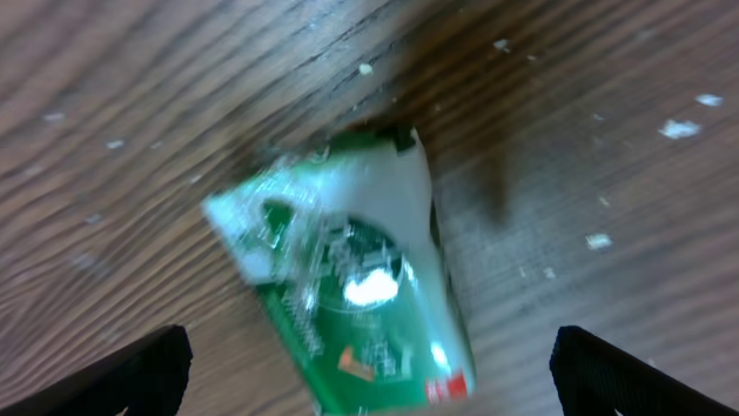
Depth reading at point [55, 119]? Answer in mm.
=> Along the camera's viewing axis, point [55, 119] is 113mm out.
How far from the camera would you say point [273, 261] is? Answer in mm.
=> The camera sees point [273, 261] at a depth of 98mm.
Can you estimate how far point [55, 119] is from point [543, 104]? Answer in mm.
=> Taking depth into account, point [543, 104] and point [55, 119] are 142mm apart.
